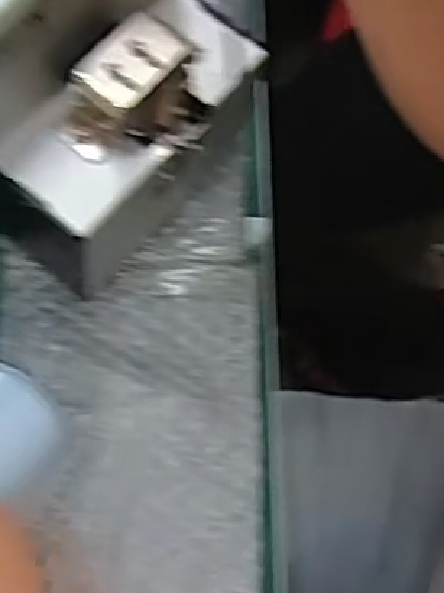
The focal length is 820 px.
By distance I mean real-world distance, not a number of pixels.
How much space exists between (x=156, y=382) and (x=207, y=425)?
0.102 ft

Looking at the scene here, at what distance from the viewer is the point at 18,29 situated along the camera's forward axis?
0.957 ft

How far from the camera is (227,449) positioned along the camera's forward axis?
1.212 feet

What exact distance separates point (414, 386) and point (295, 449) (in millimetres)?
655

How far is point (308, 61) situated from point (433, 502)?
386 mm

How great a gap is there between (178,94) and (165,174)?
3.4 centimetres

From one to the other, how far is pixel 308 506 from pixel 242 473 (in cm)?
16.8

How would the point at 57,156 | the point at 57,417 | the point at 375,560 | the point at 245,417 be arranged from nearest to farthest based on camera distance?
the point at 57,417 → the point at 57,156 → the point at 245,417 → the point at 375,560

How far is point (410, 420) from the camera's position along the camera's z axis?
562 mm

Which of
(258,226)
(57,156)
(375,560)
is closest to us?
(57,156)

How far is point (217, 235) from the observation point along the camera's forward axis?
418 millimetres

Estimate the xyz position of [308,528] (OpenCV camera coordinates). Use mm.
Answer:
(53, 145, 517)

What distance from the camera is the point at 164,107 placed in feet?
1.138

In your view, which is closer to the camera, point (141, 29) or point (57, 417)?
point (57, 417)

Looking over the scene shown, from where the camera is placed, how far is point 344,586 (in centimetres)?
50.3

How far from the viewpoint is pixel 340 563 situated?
0.508 m

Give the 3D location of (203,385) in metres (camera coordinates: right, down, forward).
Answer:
(-0.010, 0.042, 0.384)

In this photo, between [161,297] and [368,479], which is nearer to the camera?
[161,297]

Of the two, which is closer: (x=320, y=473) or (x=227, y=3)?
(x=227, y=3)

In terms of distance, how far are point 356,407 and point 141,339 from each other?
0.779ft

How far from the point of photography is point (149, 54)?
0.332 meters

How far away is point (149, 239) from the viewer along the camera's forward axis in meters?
0.412

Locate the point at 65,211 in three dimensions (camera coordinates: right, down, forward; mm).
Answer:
(-64, -34, 327)
